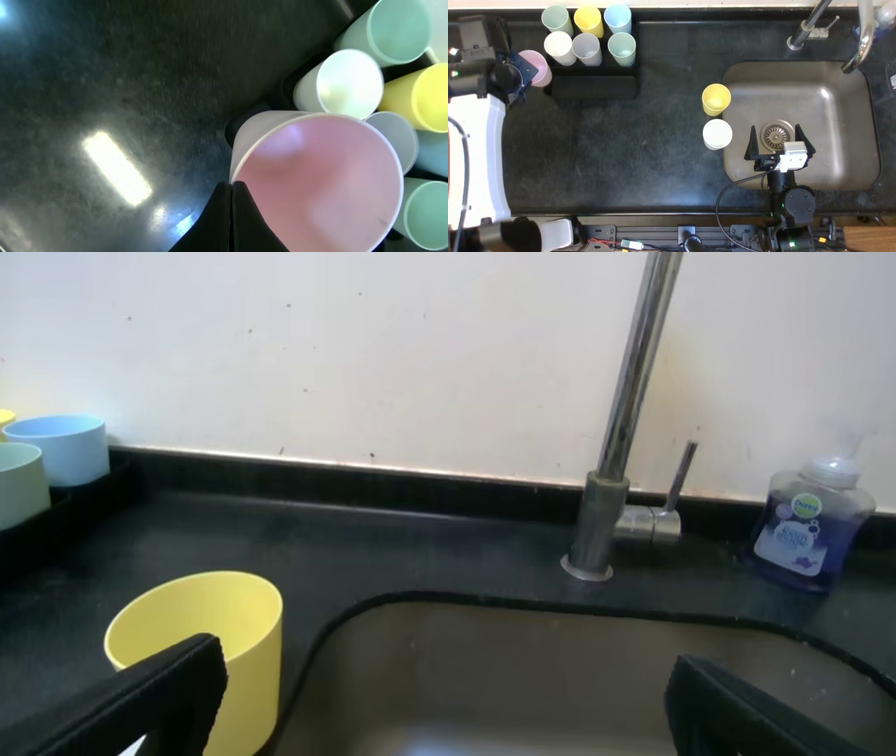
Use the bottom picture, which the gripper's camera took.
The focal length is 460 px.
Query: wrist cam says up or down from the tool axis for the yellow cup @ x=252, y=683?
[1] up [2] down
Result: 2
Query: For the fingertips, which is closer: the soap bottle @ x=809, y=525 or the faucet @ x=631, y=418?
[1] the faucet [2] the soap bottle
Result: 1
Query: gripper has to go left to reach the yellow cup @ x=252, y=683?
[1] Yes [2] No
Result: 1
